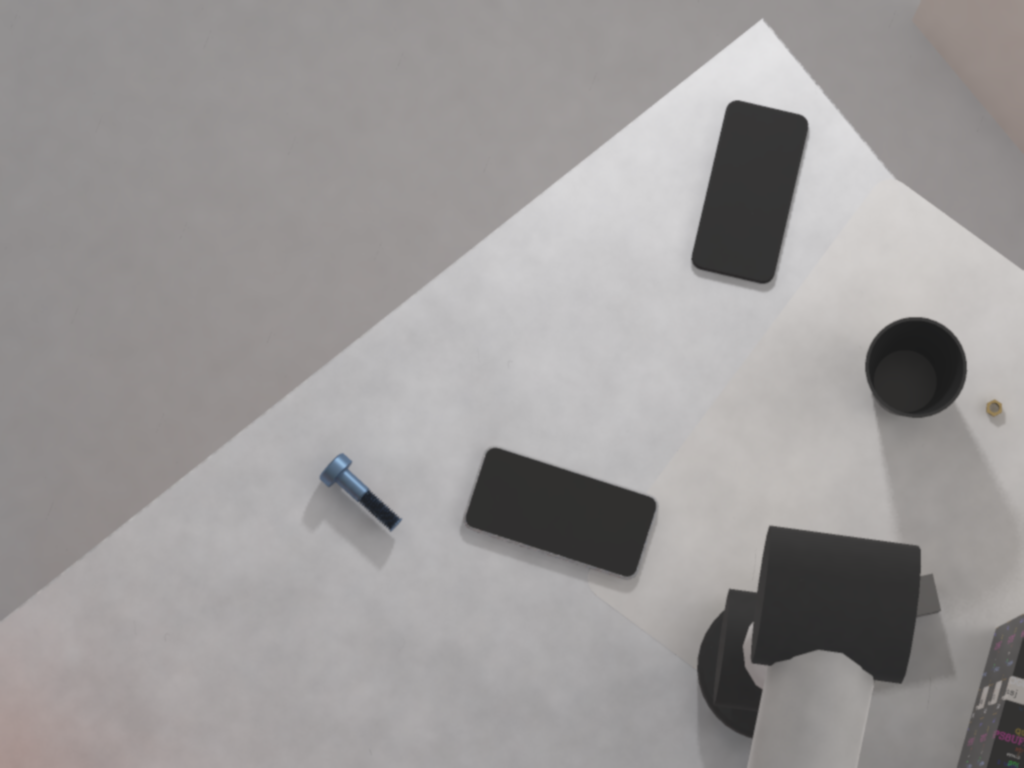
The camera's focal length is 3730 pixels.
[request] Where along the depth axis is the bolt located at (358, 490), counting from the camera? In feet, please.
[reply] approx. 10.5 ft
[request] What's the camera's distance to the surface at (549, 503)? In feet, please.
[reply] approx. 10.5 ft
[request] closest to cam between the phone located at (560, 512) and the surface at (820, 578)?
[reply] the surface at (820, 578)
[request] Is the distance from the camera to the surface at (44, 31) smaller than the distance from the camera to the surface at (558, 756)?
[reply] no
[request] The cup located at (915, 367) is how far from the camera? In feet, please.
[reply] approx. 10.6 ft
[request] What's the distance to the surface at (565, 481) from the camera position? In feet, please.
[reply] approx. 10.5 ft
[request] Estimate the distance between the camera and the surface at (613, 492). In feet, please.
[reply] approx. 10.5 ft
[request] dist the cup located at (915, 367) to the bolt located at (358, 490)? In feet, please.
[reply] approx. 1.6 ft
